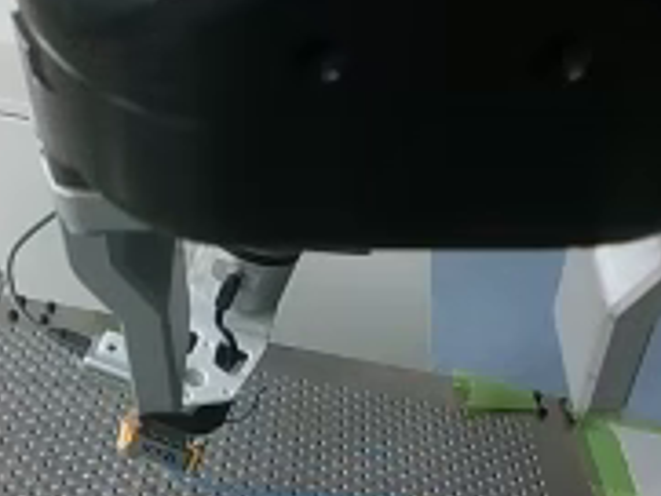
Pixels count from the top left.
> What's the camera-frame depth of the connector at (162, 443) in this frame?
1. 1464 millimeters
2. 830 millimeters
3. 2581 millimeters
2.
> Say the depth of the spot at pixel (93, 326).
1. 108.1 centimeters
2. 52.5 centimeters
1.
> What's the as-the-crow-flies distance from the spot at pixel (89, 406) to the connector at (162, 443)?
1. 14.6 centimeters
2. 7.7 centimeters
1.
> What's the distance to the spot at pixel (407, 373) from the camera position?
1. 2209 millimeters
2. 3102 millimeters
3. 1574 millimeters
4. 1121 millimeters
4.
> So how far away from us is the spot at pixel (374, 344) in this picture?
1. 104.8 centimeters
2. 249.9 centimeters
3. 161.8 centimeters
3.
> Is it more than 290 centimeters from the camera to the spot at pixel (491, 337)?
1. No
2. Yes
1.
